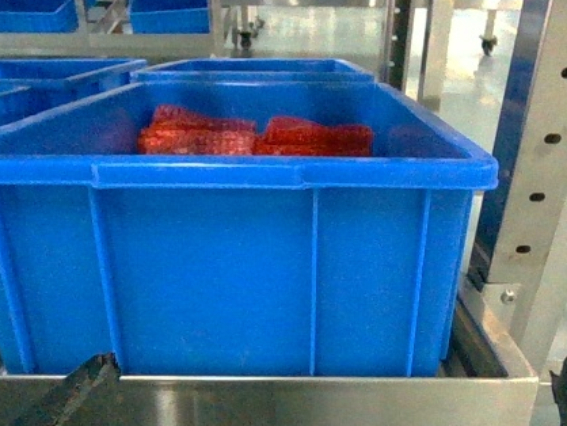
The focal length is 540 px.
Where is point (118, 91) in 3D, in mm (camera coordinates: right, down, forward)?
(-199, -146, 669)

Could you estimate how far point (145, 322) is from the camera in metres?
0.356

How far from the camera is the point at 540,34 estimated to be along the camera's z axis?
0.390 meters

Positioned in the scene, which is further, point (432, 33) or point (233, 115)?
point (432, 33)

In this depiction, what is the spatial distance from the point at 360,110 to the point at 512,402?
19.74 inches

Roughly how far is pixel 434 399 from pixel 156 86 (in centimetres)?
58.4

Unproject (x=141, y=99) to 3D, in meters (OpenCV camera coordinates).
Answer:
(-0.190, -0.151, 0.741)

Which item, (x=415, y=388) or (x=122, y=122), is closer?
(x=415, y=388)

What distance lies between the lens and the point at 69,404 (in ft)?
0.263

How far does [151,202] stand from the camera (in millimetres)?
323

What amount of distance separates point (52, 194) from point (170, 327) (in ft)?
0.367

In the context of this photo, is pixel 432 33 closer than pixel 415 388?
No

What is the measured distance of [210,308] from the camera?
35.0 centimetres

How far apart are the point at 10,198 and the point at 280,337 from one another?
0.189 metres

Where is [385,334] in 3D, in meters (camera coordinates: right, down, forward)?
(0.068, 0.082, 0.361)

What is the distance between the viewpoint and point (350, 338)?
362 millimetres

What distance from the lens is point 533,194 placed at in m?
0.453

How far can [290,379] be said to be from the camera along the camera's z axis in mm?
348

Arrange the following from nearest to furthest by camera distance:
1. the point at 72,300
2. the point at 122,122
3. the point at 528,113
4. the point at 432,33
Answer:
the point at 72,300 → the point at 528,113 → the point at 122,122 → the point at 432,33

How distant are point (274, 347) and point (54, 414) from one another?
0.295m

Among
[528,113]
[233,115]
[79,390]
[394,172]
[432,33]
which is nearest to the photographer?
[79,390]

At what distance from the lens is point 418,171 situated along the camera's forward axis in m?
0.310

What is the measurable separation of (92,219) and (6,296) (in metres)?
0.090
